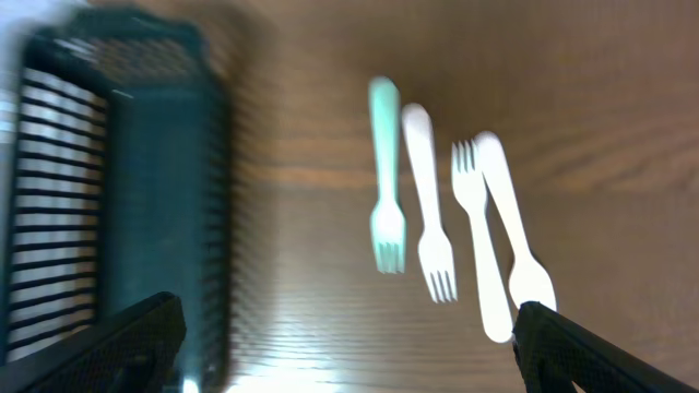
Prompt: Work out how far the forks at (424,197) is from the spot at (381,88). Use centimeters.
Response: 9.9

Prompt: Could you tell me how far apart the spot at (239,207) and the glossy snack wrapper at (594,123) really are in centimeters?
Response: Not in the image.

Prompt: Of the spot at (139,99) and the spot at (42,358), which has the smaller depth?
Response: spot at (42,358)

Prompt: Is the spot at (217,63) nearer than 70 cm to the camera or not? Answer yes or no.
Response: Yes.

